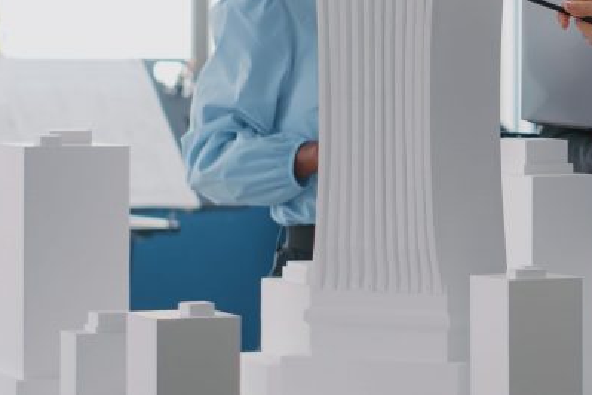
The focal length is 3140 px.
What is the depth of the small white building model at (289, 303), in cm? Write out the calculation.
Endpoints: (290, 262), (289, 355)
Physical size ≈ 11.6 cm
Apparent size = √((290 − 289)² + (355 − 262)²) = 93 px
Depth = focal length × physical size / apparent size = 3140 × 11.6 / 93 = 391.7 cm
